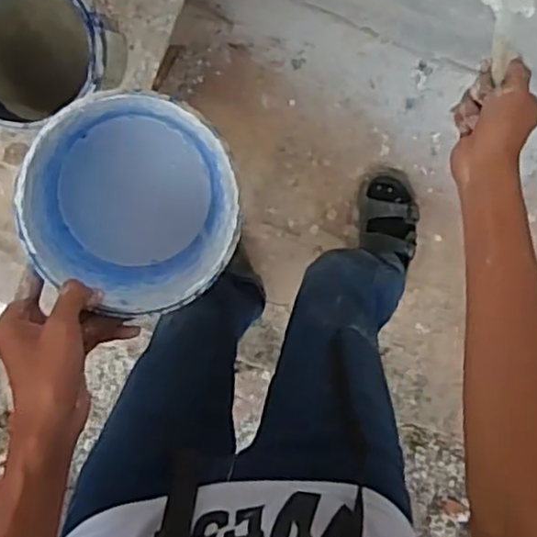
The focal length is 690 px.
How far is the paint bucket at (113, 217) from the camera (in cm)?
59.3
